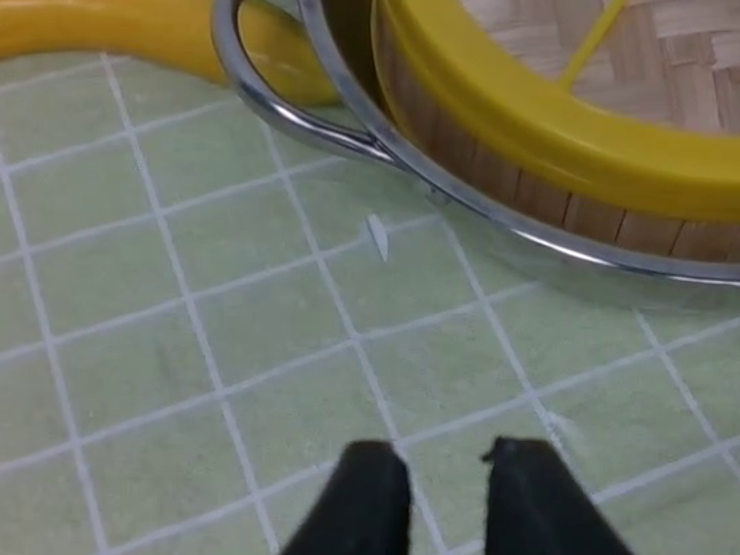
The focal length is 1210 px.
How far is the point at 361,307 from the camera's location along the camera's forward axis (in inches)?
15.98

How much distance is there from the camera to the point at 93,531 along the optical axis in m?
0.367

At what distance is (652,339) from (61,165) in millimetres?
217

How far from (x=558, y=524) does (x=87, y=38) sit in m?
0.396

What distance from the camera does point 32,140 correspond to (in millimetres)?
448

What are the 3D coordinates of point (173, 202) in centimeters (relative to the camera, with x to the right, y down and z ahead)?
(-6.9, -2.7, 43.2)

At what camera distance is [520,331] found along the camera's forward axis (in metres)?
0.401

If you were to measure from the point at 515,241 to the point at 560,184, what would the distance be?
2.3cm

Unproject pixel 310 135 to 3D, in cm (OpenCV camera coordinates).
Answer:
(-1.7, -4.2, 35.7)

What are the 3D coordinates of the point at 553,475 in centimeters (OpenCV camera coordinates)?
(1.6, 1.7, 10.6)

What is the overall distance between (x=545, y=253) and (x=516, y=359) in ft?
0.180

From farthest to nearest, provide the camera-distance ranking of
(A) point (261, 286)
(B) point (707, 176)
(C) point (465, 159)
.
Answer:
1. (A) point (261, 286)
2. (C) point (465, 159)
3. (B) point (707, 176)

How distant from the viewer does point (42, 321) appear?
40.6cm

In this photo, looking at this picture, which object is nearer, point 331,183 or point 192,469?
point 192,469

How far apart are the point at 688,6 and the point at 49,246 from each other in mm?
226

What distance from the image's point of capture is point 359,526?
0.097m

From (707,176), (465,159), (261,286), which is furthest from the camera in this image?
(261,286)

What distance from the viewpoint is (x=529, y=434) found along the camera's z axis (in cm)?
38.0

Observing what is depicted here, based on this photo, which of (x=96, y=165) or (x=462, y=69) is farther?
(x=96, y=165)

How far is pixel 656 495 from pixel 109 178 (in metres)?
0.218

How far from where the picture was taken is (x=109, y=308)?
0.408 metres

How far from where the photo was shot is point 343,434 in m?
0.381

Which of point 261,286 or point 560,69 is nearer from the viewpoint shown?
point 560,69
